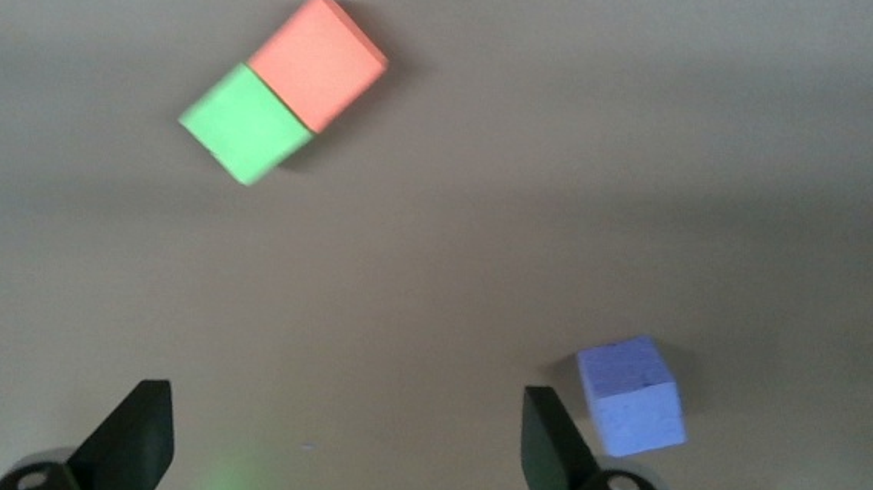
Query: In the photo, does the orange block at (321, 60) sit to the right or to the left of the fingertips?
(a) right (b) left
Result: b
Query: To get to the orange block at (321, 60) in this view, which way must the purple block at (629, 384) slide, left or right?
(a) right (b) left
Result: b
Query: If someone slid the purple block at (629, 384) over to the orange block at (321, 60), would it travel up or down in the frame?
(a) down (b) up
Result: b
